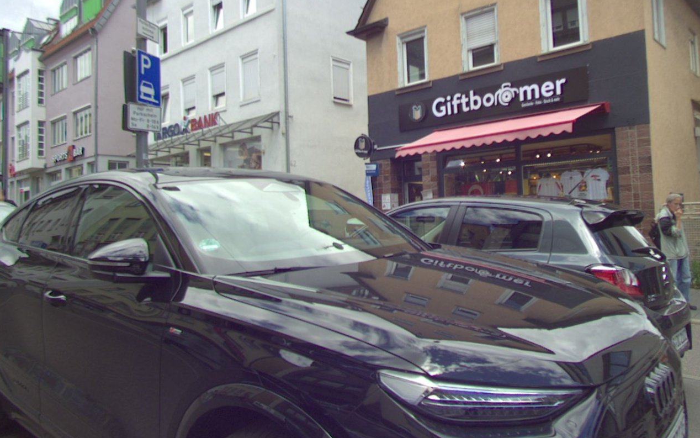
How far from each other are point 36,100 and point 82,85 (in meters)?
5.57

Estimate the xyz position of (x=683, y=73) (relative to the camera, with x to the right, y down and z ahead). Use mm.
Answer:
(7969, -3378, 12856)

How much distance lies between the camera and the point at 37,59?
107 ft

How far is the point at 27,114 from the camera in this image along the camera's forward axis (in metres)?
32.8

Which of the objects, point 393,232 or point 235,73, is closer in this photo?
point 393,232

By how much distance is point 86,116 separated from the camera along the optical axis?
28.9 meters

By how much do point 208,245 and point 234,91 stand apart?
16.3m

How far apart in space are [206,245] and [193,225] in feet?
0.70

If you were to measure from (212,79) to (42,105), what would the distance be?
17857mm

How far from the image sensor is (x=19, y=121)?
33709mm

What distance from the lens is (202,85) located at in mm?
21076

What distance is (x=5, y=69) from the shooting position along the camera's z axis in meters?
13.4

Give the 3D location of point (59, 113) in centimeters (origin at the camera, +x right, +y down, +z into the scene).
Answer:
(-1658, -587, 3140)

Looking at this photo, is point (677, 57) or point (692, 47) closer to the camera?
point (677, 57)

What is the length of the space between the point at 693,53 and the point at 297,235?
14.6 metres

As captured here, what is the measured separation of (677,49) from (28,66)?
3392 centimetres

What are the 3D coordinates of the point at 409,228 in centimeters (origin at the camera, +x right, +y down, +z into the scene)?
(36, 5, 331)

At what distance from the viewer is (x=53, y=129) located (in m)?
32.4

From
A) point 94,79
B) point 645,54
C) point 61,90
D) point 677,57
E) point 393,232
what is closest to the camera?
point 393,232

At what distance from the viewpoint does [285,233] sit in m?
3.92

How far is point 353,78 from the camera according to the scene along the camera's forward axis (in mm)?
20765

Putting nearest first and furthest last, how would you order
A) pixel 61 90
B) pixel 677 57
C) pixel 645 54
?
pixel 645 54 → pixel 677 57 → pixel 61 90

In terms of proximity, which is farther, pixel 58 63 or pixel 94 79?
pixel 58 63
